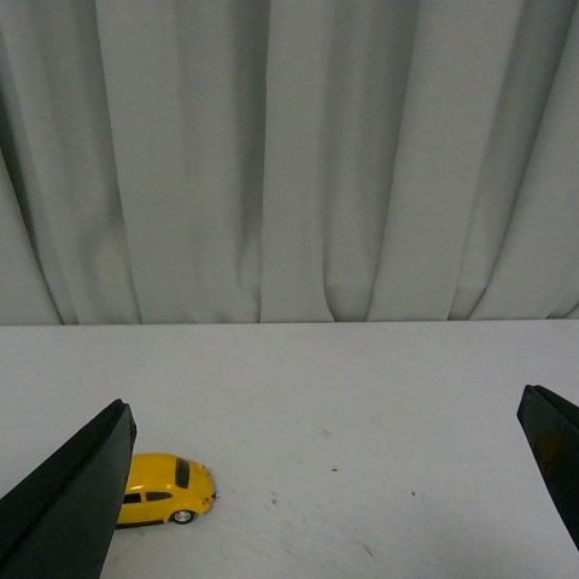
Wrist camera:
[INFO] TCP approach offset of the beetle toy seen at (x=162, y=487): 0.154 m
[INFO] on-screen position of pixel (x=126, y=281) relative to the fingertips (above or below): above
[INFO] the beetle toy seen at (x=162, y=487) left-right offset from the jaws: left 0.084 m
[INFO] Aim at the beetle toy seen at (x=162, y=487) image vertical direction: down
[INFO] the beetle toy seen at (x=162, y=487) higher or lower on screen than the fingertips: lower
